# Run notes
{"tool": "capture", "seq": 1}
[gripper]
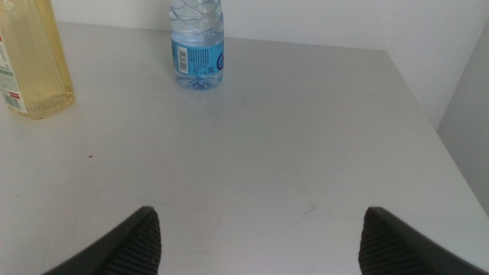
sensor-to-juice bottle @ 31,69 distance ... 36.1 cm.
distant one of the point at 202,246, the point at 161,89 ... The point at 161,89.
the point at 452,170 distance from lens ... 35.7 cm.
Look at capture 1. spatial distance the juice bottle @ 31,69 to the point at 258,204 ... 27.3 cm.
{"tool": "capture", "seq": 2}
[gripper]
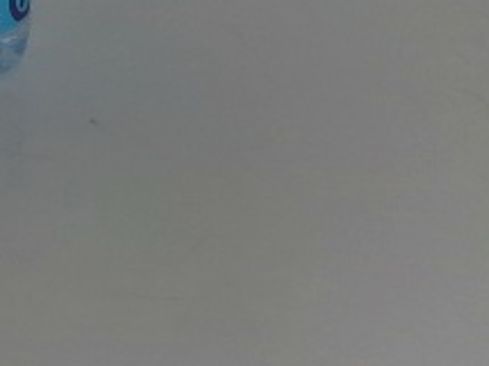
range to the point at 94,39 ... 50.7 cm.
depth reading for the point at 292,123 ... 46.5 cm.
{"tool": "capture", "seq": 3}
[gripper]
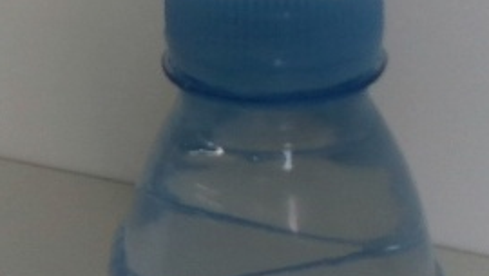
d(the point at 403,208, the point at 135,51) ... 12.4 cm.
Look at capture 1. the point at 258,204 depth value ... 30.0 cm.
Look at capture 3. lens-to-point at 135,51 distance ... 32.9 cm.
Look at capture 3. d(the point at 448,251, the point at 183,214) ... 11.1 cm.
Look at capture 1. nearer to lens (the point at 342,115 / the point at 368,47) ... The point at 342,115.
